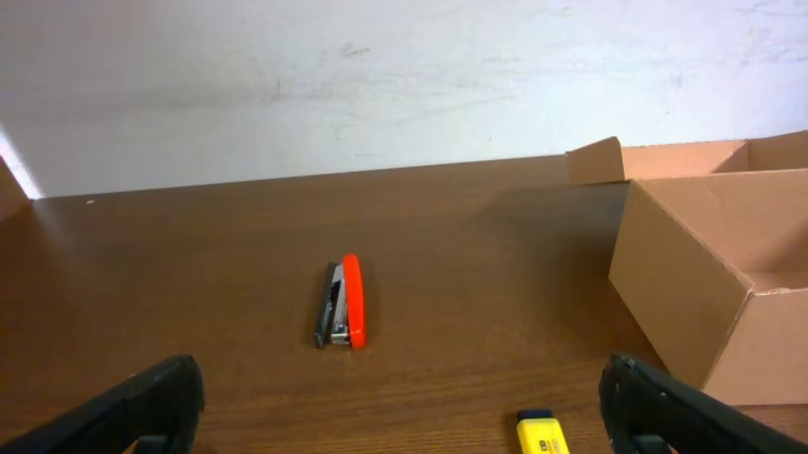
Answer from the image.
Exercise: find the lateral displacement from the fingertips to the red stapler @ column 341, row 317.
left by 5 cm
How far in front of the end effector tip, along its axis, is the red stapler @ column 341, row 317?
20 cm
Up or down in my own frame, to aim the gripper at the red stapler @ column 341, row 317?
down
